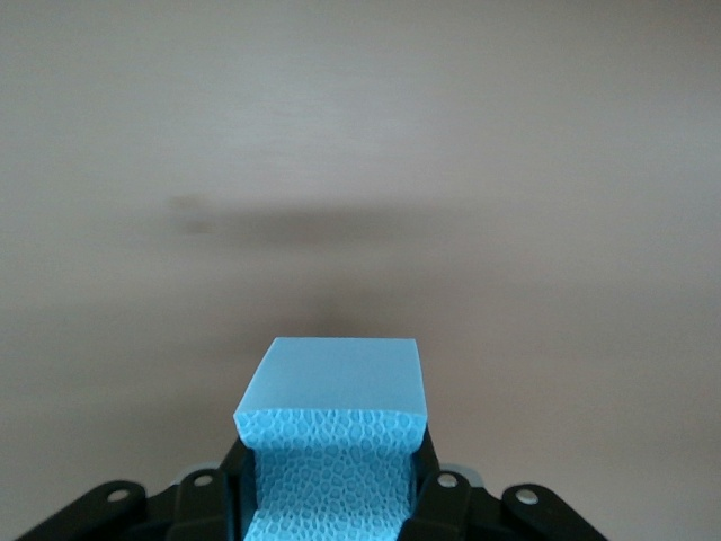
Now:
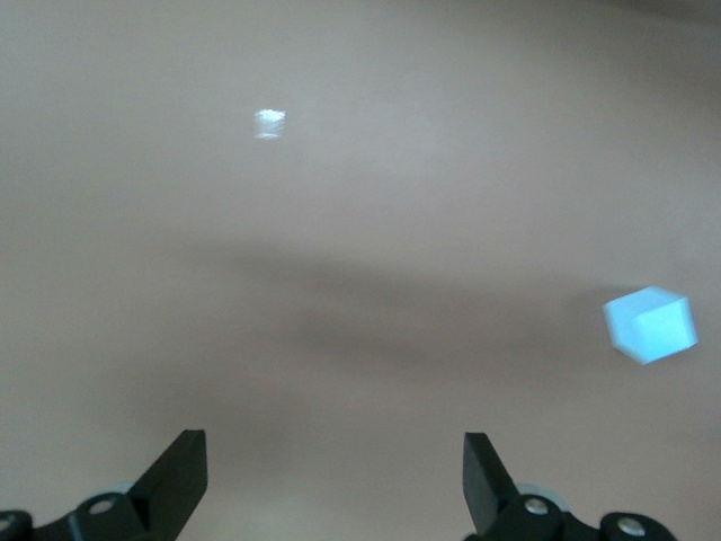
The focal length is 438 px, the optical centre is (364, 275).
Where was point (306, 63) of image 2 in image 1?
[212, 109]
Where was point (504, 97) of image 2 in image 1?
[521, 83]
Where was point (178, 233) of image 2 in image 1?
[97, 405]
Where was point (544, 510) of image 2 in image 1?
on the gripper
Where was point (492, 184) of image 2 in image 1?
[531, 213]
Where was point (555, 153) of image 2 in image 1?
[611, 146]
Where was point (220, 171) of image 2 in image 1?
[130, 303]
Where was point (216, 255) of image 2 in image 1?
[163, 418]
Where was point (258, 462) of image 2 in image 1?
out of view
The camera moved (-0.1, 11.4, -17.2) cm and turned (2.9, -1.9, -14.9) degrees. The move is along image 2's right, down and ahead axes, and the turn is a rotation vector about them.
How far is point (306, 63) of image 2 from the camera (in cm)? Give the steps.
Same point in image 1: (212, 109)
Lens distortion: small
Without the rotation = (212, 109) rotated by (-2.9, 1.9, 14.9) degrees = (274, 105)
Shift in y = 105 − 63 = 42 px
Pixels from centre = 105 − 275 = -170 px
Depth = (focal length × move down − pixels from centre × move ahead) / shift = (438 × 11.4 − (-170) × (-17.2)) / 42 = (4993.2 − 2924) / 42 = 2069.2 / 42 = 49.3 cm
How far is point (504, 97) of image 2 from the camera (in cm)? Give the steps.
Same point in image 1: (521, 83)
Lens distortion: small
Without the rotation = (521, 83) rotated by (-2.9, 1.9, 14.9) degrees = (576, 154)
Shift in x = 576 − 504 = 72 px
Pixels from centre = 576 − 364 = 212 px
Depth = (focal length × move right − pixels from centre × move ahead) / shift = (438 × (-0.1) − 212 × (-17.2)) / 72 = (-43.8 − (-3646.4)) / 72 = 3602.6 / 72 = 50.0 cm
